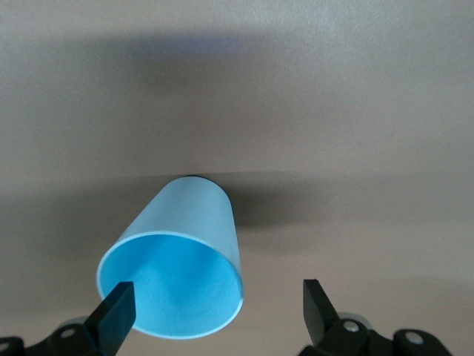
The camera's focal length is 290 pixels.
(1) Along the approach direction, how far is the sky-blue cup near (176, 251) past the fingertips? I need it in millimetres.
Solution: 51 millimetres in the pointing direction.
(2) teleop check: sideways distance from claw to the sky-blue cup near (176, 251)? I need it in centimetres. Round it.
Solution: Around 4 centimetres to the left.
